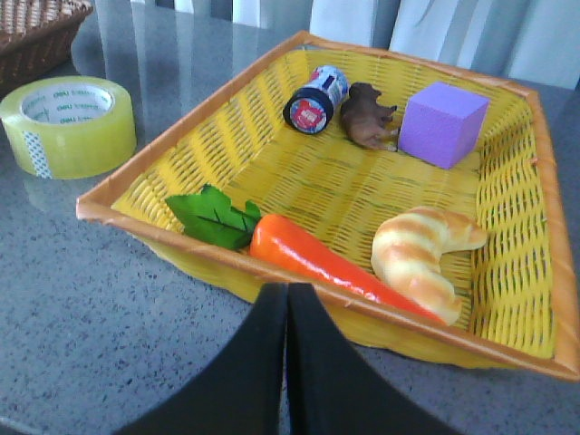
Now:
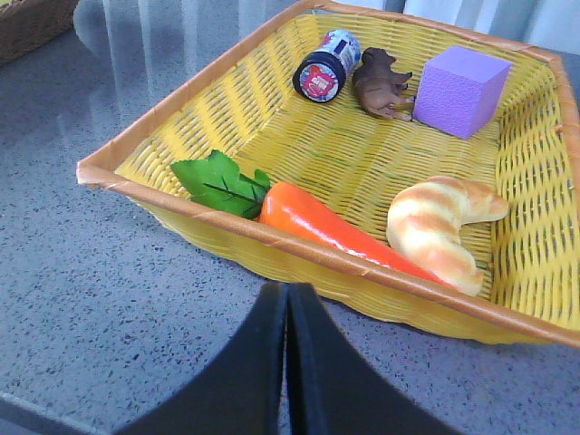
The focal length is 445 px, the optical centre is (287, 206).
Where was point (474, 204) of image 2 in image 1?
[454, 233]
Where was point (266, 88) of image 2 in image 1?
[258, 121]
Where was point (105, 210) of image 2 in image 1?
[101, 238]
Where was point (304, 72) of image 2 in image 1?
[294, 106]
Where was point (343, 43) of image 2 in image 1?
[331, 78]
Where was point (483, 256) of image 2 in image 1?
[463, 284]
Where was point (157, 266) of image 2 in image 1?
[150, 294]
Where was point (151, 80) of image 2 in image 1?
[147, 110]
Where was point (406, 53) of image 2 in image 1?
[391, 86]
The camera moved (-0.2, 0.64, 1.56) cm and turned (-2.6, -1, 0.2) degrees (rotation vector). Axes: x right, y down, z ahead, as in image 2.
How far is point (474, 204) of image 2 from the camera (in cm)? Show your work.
Same point in image 1: (454, 233)
Lens distortion: small
With the camera's turn undone = (454, 233) rotated by (2.6, 1, -0.2) degrees = (463, 212)
Shift in x = 463 − 474 = -11 px
Pixels from centre = 463 − 287 = 176 px
Depth = (focal length × move right − pixels from centre × move ahead) ÷ shift = (445 × (-0.2) − 176 × 1.56) ÷ (-11) = (-89 − 274.56) ÷ (-11) = -363.56 ÷ (-11) = 33.1 cm
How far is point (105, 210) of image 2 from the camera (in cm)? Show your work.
Same point in image 1: (101, 238)
Lens distortion: small
With the camera's turn undone = (101, 238) rotated by (2.6, 1, -0.2) degrees = (111, 218)
Shift in y = 218 − 210 = 8 px, too small to triangulate
Depth ≈ 33.3 cm
